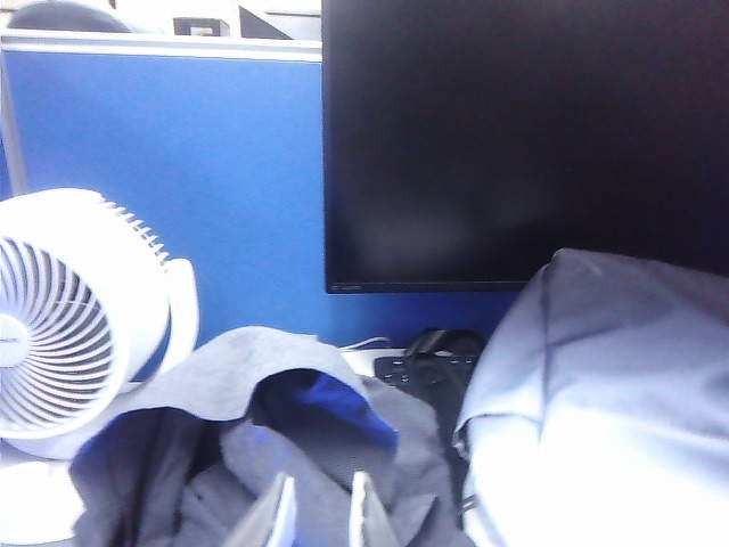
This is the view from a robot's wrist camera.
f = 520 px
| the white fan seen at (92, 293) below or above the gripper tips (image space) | Above |
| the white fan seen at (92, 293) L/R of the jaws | Left |
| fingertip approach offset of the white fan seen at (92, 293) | 30.8 cm |
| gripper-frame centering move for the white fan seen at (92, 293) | Left 23.0 cm, down 14.6 cm |
